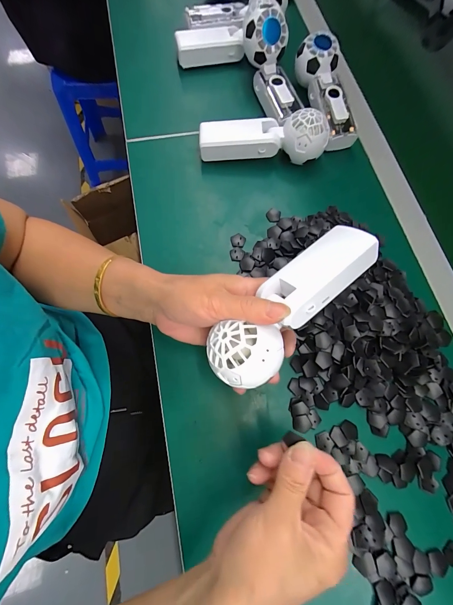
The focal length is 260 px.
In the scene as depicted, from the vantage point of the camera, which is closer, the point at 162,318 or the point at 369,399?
the point at 162,318

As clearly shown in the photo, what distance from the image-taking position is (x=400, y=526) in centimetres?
24.6

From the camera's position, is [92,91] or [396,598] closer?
[396,598]

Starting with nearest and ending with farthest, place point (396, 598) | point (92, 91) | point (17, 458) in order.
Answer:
point (17, 458) → point (396, 598) → point (92, 91)

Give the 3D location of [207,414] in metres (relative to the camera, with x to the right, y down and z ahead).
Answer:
(-0.021, 0.119, 0.273)

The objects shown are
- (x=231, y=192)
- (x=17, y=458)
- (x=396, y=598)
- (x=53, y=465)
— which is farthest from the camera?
(x=231, y=192)

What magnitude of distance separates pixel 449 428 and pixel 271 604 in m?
0.242

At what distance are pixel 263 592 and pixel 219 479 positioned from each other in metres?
0.112

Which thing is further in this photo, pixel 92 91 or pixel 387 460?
pixel 92 91

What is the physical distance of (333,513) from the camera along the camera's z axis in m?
0.177

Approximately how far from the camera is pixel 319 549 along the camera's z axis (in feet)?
0.527

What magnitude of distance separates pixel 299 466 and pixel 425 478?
171 millimetres

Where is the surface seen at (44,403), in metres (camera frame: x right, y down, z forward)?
(-0.138, 0.076, 0.195)

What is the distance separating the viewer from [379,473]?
25.3 cm

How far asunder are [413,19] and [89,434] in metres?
0.982

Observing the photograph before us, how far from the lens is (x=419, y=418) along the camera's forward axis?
0.884 feet

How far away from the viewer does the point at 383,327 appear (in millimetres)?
285

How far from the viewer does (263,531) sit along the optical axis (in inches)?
6.40

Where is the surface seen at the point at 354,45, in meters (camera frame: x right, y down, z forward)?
(0.319, -0.640, 0.639)

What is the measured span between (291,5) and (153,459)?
80.5 centimetres

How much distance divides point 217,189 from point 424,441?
38.5cm

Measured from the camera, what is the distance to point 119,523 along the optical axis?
1.054ft

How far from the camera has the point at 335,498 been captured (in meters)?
0.183
